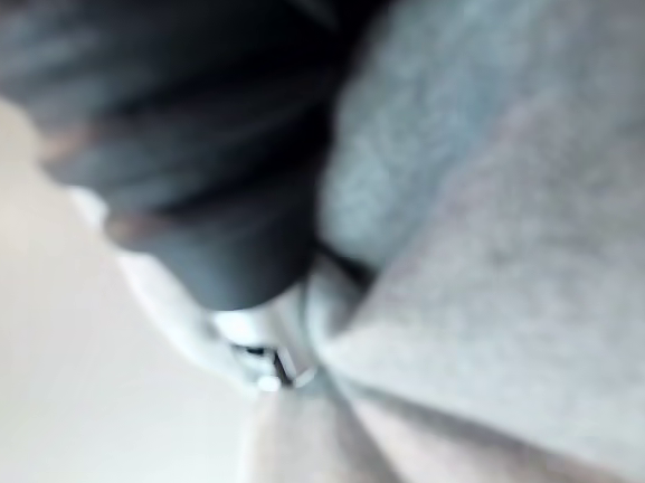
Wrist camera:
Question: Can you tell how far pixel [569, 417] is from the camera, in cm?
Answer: 6.3 centimeters

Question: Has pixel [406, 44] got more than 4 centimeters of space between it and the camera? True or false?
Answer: True

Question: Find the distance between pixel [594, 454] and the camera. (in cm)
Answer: 6.3 centimeters

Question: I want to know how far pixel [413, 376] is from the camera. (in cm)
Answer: 7.2 centimeters

